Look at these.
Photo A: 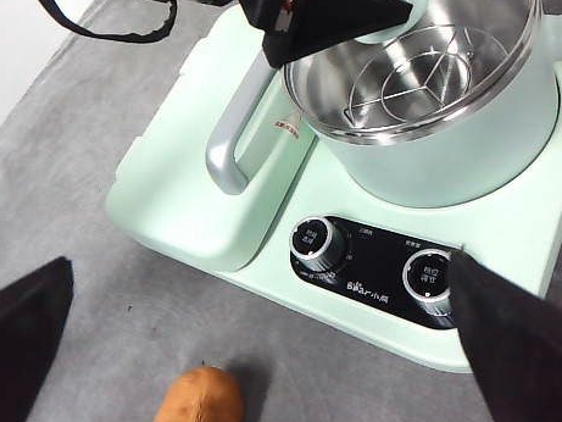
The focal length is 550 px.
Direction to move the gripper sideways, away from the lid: left.
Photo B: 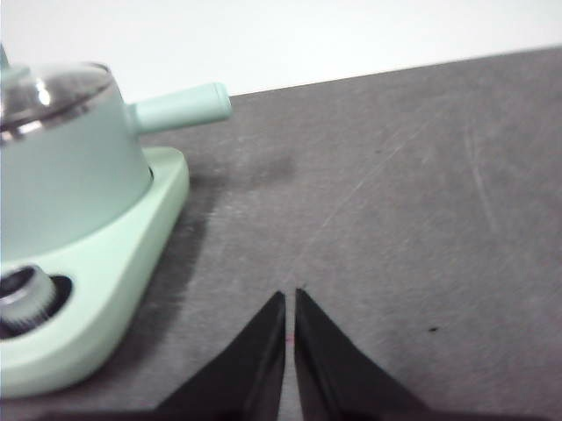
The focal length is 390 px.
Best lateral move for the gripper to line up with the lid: left.
